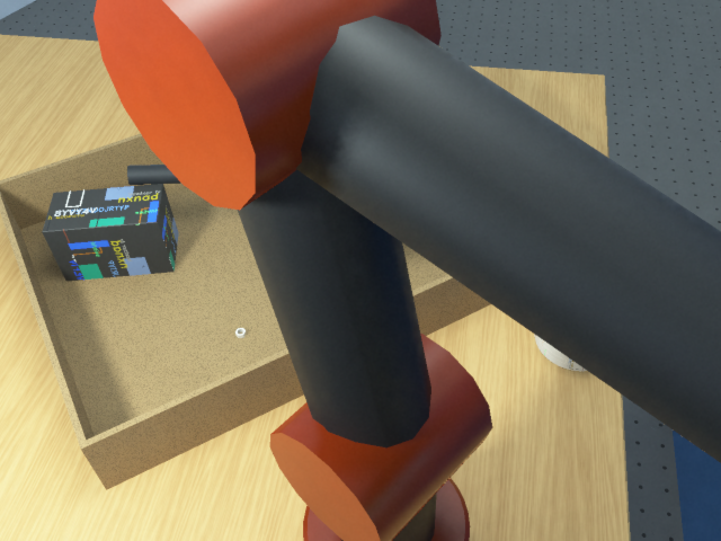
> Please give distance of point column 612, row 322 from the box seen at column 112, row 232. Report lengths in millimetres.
653
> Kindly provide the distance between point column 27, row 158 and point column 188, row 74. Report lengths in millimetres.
841
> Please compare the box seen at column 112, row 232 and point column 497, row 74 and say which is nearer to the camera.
box seen at column 112, row 232
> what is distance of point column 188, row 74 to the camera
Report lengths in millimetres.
304
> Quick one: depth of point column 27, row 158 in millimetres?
1048
